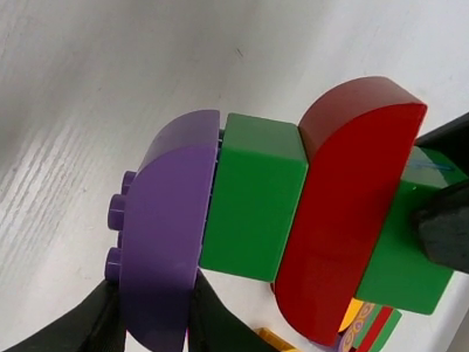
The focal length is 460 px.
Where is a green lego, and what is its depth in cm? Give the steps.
Position in the image: (262, 166)
Edge pixels: (213, 189), (296, 205)
Size in pixels = √((296 - 213)² + (205 - 189)²) = 85 px
True size ≈ 1.9 cm
Distance = focal length × true size / size in pixels = 460 × 1.9 / 85 = 10.3 cm
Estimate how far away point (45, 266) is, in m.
0.228
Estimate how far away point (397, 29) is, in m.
0.325
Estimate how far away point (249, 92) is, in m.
0.267
